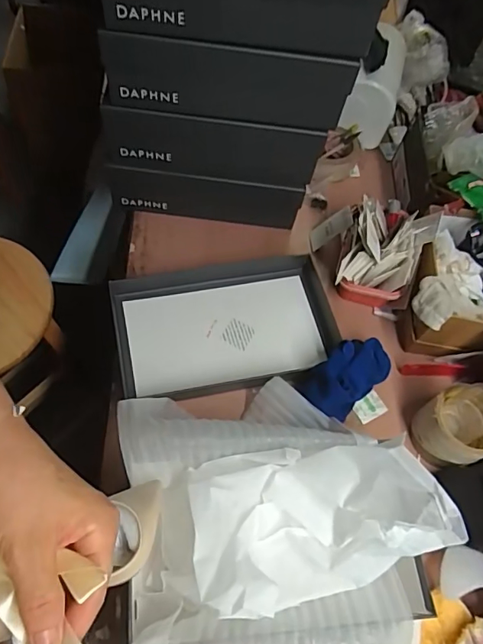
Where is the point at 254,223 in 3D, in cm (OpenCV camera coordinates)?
(2.0, -16.1, 79.4)

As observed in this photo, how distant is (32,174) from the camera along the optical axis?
1.44 meters

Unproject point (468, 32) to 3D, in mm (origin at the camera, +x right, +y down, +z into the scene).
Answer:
(420, -539, 924)

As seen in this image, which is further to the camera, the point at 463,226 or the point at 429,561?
the point at 463,226

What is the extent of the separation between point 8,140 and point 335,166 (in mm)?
1051

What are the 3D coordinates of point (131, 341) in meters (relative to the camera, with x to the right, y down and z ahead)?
(-0.159, 0.028, 0.686)

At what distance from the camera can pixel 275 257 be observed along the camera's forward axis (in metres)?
0.72

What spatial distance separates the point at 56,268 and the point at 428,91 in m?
0.82

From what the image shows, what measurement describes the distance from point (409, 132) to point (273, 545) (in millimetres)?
698

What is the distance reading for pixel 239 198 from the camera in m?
0.74

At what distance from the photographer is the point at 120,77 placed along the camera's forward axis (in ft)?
1.93

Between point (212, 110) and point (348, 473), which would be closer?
point (348, 473)

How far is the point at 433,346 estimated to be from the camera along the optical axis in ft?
2.26

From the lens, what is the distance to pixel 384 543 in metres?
0.46

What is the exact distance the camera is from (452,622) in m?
0.54

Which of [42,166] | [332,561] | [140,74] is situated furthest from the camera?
[42,166]

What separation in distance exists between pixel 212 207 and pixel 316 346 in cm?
27.2

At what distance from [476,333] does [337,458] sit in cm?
27.7

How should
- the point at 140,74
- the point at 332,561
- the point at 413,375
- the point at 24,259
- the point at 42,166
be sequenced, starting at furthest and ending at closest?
the point at 42,166
the point at 24,259
the point at 413,375
the point at 140,74
the point at 332,561

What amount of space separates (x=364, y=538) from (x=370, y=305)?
0.37 m

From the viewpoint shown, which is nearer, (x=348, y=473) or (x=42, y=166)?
(x=348, y=473)

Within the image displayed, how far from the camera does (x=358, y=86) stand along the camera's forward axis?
2.623 ft

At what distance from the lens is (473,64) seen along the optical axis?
95.2 centimetres
